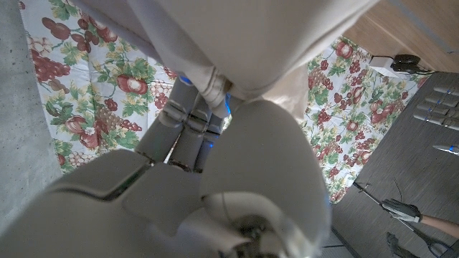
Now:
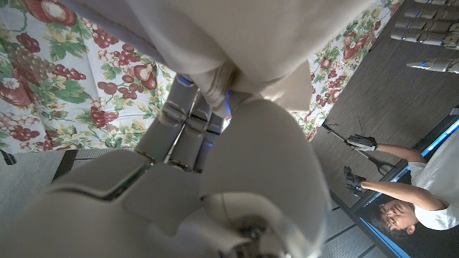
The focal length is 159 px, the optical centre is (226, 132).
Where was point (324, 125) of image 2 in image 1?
[354, 184]
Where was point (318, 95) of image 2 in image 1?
[346, 155]
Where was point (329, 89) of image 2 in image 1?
[357, 150]
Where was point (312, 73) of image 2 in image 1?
[338, 134]
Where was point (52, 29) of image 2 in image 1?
[129, 96]
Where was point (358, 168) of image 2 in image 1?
[402, 241]
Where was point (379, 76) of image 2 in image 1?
[415, 138]
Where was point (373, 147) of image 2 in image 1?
[416, 219]
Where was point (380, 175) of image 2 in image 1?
[433, 256]
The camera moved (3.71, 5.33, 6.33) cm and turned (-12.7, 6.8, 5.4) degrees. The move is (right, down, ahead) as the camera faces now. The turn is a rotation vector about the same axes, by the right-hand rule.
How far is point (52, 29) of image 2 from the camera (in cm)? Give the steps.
In image 1: (129, 96)
Lens distortion: small, but non-square pixels can throw off triangulation
Depth ≈ 42.6 cm
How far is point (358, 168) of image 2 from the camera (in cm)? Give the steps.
In image 1: (402, 241)
Lens distortion: small, but non-square pixels can throw off triangulation
Depth ≈ 170.5 cm
